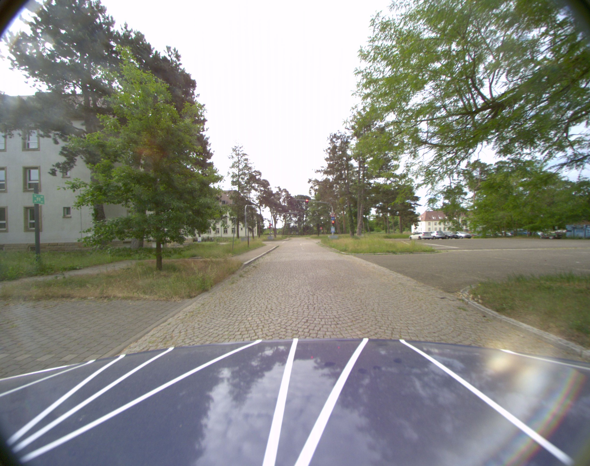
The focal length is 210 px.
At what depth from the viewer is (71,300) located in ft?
17.3

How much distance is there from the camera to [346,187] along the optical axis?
35026mm

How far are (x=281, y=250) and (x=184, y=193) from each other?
13907 millimetres

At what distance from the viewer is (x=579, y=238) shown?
972 inches

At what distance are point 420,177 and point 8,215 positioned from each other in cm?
3086

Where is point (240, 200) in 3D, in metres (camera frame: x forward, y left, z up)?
(47.78, 12.87, 8.12)

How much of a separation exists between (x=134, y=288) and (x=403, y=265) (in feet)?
35.8

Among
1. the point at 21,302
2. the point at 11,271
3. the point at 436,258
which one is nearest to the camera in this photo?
the point at 21,302

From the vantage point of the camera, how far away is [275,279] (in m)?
7.60

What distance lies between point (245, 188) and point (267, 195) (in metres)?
5.78

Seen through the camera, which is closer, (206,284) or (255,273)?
(206,284)

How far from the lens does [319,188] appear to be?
214 feet

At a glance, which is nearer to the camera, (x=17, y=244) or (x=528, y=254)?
(x=528, y=254)

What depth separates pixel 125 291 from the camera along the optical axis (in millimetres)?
5809

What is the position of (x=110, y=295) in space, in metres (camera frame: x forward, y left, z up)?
(5.69, 5.11, -1.65)

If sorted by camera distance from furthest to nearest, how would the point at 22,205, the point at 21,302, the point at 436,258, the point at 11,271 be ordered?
the point at 22,205, the point at 436,258, the point at 11,271, the point at 21,302

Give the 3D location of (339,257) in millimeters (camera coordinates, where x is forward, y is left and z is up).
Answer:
(14003, -2900, -1517)

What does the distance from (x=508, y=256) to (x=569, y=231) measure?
24.5 m

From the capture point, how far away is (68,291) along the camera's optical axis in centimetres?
595

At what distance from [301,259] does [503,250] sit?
659 inches

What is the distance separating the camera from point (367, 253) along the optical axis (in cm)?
1506

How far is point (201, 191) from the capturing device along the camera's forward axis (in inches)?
343

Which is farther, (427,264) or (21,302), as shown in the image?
(427,264)
